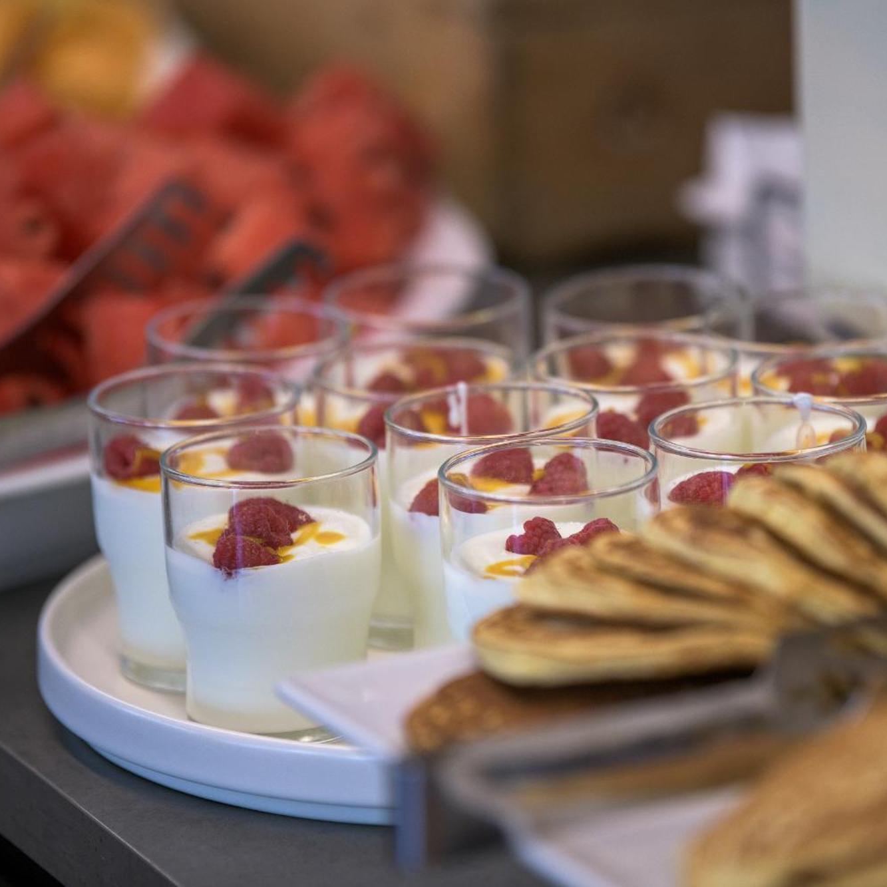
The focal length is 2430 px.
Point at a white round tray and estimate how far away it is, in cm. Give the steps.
Pixel: (179, 738)
Endpoints: (40, 642), (381, 823)
Span in pixels = √((381 − 40)² + (823 − 642)²) = 386 px
True span ≈ 10.5 cm
Depth = focal length × true span / span in pixels = 2430 × 10.5 / 386 = 66.1 cm
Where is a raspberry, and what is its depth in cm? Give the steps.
Pixel: (269, 508)
Endpoints: (231, 506), (311, 517)
Span in pixels = √((311 − 231)² + (517 − 506)²) = 81 px
True span ≈ 2.2 cm
Depth = focal length × true span / span in pixels = 2430 × 2.2 / 81 = 66.0 cm
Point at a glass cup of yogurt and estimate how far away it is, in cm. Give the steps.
Pixel: (138, 486)
Endpoints: (124, 675), (191, 364)
Span in pixels = √((191 − 124)² + (675 − 364)²) = 318 px
True span ≈ 9.6 cm
Depth = focal length × true span / span in pixels = 2430 × 9.6 / 318 = 73.4 cm
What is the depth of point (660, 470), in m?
0.645
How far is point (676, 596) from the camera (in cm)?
52.3
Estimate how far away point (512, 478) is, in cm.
64.7
